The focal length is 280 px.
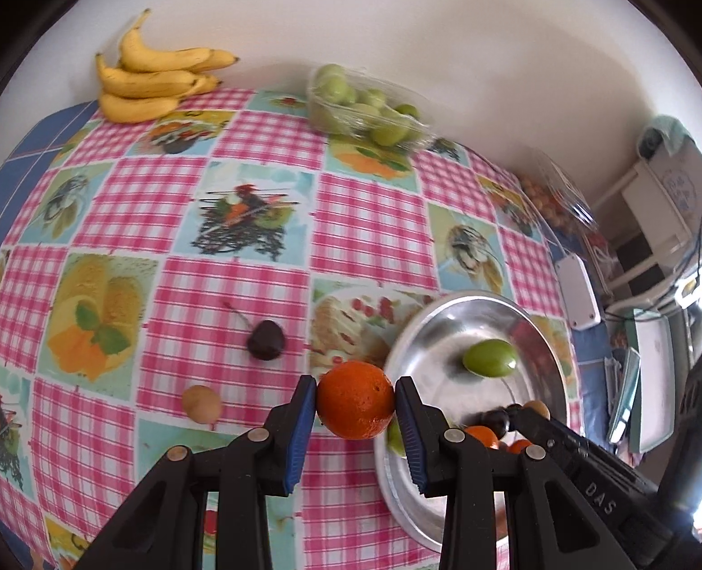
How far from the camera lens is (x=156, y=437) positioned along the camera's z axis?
132 millimetres

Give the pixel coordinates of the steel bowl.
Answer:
[443, 502]

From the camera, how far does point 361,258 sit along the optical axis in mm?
248

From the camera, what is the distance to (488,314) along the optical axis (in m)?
0.241

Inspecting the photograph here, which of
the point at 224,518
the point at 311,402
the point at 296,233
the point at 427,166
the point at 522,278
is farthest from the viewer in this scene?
the point at 427,166

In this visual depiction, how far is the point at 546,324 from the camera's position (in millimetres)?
297

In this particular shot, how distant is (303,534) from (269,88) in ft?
1.783

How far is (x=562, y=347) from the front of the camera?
291 mm

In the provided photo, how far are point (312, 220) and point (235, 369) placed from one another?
14.7 cm

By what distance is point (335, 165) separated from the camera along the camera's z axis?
29.3 cm

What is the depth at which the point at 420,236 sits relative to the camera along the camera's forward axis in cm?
28.5

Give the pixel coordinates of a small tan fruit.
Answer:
[202,404]

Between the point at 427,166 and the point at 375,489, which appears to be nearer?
the point at 375,489

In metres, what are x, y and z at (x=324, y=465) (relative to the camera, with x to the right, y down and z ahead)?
(-0.019, 0.123, 0.160)

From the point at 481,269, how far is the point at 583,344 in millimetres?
245

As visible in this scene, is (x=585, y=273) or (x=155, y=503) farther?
(x=585, y=273)

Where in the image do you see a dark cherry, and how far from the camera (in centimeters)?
(266, 340), 17.3 centimeters

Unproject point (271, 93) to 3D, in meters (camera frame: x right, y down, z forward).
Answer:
(-0.124, -0.306, 0.348)

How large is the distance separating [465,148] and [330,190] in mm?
314

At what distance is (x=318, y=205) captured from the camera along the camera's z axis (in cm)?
26.1
